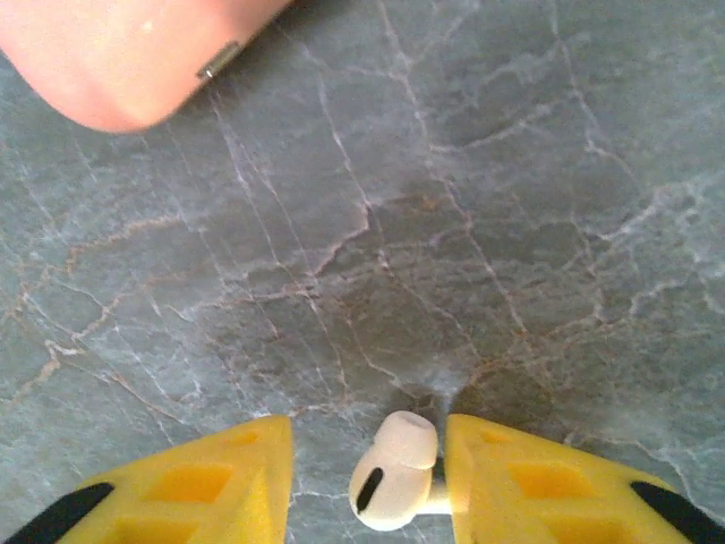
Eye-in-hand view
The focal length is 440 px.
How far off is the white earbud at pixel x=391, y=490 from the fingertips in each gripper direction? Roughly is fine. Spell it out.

Zero centimetres to the right, then zero centimetres down, then one centimetre back.

